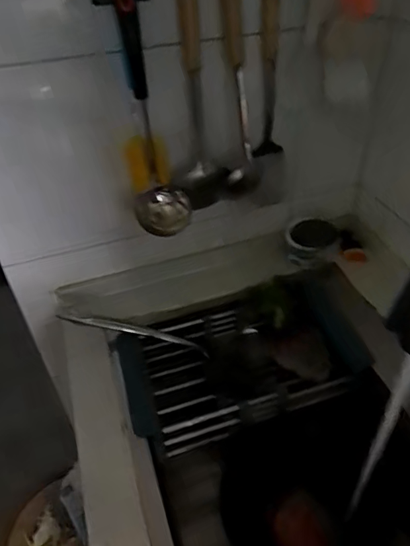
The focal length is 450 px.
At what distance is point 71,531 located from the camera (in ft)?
3.469

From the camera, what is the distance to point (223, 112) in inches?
26.48

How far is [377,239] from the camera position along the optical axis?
3.126 ft

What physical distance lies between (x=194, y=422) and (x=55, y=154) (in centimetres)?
56.1

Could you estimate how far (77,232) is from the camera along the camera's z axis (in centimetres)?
111.9

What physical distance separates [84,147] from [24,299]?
1.009 feet

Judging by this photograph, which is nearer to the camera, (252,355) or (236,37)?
(236,37)

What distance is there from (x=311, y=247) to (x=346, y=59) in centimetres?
33.1

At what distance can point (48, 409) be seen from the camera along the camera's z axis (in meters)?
1.650

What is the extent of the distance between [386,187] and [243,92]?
393 millimetres

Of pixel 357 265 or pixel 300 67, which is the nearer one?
pixel 300 67

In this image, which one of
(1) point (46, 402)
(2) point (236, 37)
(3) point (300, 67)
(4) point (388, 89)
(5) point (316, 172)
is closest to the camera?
(2) point (236, 37)

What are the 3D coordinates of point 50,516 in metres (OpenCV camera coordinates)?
(-0.360, 0.568, 1.081)

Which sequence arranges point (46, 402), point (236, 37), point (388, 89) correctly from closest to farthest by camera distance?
point (236, 37) < point (388, 89) < point (46, 402)

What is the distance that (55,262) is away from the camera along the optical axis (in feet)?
2.517

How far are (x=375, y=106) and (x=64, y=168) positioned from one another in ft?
1.997

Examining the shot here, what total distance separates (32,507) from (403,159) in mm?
1135

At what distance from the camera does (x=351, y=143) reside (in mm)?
810

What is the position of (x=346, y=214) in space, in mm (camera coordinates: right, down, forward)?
(292, -121, 912)

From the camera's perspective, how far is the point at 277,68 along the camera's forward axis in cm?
66.5

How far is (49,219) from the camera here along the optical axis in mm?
1049

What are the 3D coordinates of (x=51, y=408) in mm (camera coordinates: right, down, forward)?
(-552, 487, 1656)

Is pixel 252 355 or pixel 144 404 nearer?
pixel 144 404
